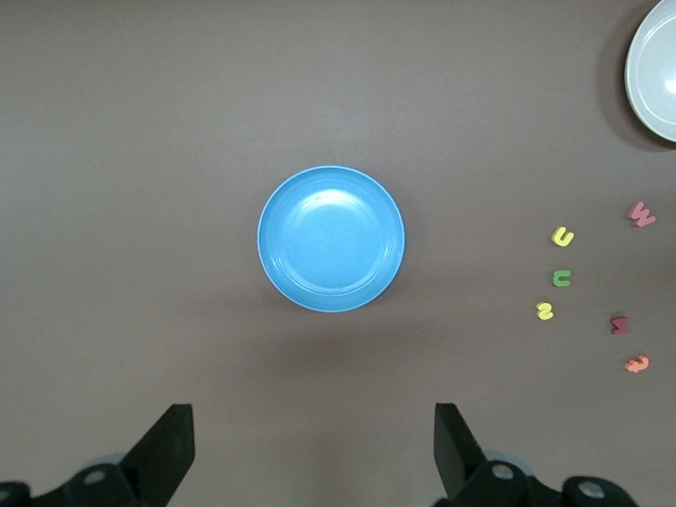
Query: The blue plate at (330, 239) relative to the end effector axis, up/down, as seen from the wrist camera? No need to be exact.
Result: 0.05m up
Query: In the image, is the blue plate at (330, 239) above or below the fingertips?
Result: above
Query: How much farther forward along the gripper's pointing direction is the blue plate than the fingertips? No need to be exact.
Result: 0.41m
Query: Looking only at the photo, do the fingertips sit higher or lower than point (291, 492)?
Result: higher
